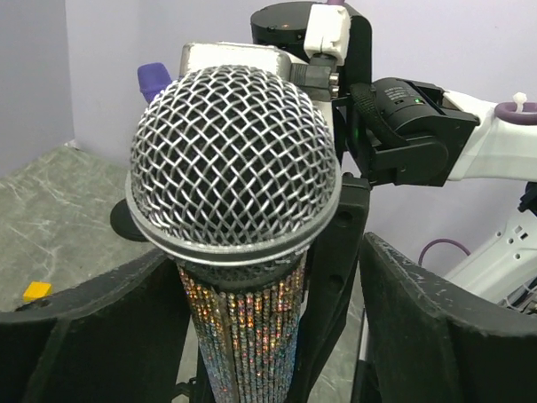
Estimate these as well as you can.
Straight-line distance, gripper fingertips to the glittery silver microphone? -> 7.8 centimetres.
